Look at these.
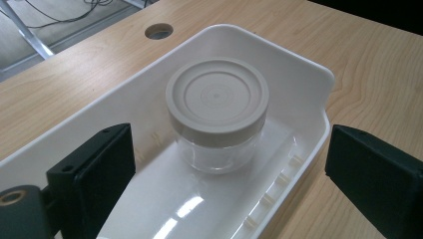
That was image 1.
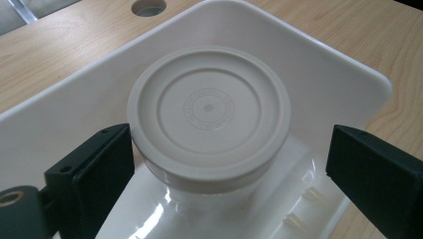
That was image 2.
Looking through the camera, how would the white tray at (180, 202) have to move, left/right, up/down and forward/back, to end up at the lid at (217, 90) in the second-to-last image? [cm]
right by 3.5 cm, then up by 10.2 cm, then back by 3.1 cm
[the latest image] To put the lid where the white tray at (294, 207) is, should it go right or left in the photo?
right
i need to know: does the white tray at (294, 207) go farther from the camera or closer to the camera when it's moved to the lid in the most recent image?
closer
